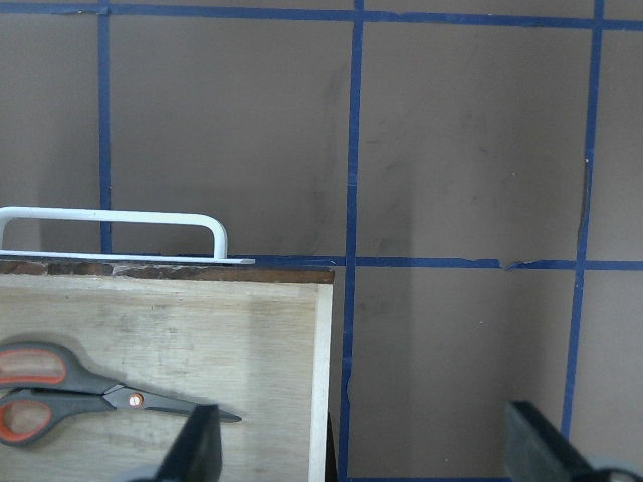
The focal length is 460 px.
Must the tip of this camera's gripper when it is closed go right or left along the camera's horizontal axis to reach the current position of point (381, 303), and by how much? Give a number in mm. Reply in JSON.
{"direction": "right", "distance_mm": 45}

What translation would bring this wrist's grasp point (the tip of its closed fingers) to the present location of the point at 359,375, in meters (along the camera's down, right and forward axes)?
(0.084, 0.023, 0.329)

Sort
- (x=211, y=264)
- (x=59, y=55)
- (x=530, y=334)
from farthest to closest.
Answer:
1. (x=530, y=334)
2. (x=59, y=55)
3. (x=211, y=264)

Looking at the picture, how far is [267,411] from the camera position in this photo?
363 millimetres

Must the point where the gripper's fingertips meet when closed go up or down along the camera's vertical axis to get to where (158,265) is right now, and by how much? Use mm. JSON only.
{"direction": "up", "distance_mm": 43}

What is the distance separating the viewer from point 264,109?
0.458 metres

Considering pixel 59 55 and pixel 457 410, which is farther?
pixel 457 410

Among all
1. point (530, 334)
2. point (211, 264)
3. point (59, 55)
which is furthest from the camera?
point (530, 334)

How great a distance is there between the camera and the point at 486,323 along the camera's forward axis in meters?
0.488

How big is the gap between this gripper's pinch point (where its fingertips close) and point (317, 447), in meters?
0.203

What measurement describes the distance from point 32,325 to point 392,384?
13.25 inches

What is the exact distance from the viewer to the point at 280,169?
0.465 metres

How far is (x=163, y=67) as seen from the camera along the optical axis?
45.1cm

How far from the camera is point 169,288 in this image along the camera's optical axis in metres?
0.345

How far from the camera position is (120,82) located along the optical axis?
45.1 centimetres

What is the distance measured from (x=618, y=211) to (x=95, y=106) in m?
0.539

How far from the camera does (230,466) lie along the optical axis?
36.1 centimetres

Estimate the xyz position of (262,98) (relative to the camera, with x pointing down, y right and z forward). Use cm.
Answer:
(-13.7, -6.3, 45.7)

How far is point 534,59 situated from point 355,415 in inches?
16.08

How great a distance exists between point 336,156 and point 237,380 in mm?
232

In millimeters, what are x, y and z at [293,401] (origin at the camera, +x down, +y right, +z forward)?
(128, -26, 365)

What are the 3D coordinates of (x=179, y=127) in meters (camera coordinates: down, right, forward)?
(-0.109, -0.145, 0.457)

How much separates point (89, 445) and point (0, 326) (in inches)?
4.51

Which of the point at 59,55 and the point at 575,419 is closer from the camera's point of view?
the point at 59,55

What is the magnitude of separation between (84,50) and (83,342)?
28.0 centimetres

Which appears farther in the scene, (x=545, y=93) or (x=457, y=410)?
(x=457, y=410)

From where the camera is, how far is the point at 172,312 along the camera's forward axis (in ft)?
1.182
